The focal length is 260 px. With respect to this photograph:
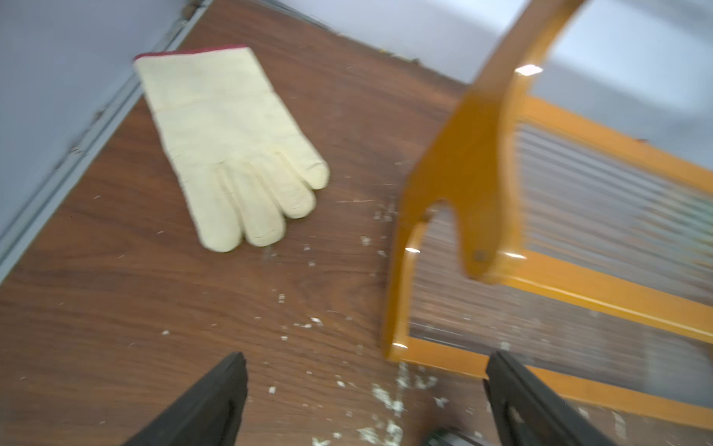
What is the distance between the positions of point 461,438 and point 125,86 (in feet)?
1.751

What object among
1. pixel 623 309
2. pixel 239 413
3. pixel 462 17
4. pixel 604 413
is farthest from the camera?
pixel 462 17

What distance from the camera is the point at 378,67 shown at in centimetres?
41.0

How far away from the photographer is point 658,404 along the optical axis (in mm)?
278

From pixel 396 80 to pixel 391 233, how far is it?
24.9 cm

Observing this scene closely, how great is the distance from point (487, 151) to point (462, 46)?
0.375m

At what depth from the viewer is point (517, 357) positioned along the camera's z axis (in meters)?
0.280

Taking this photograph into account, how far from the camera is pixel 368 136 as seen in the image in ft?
1.151

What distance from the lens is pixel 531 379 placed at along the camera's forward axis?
0.078 meters

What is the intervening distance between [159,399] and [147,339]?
0.044 m

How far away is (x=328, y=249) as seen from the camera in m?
0.280

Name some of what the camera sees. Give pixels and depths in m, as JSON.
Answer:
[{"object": "cream glove", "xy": [231, 150], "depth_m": 0.278}]

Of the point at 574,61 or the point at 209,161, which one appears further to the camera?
the point at 574,61

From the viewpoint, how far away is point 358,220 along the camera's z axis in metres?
0.300

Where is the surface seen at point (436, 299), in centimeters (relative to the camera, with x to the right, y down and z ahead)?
(8.8, 7.8, 28.4)

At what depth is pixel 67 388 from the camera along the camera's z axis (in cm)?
19.7

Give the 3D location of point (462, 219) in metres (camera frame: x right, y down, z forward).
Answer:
(0.068, -0.002, 0.163)

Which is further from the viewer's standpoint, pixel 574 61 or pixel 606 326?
pixel 574 61
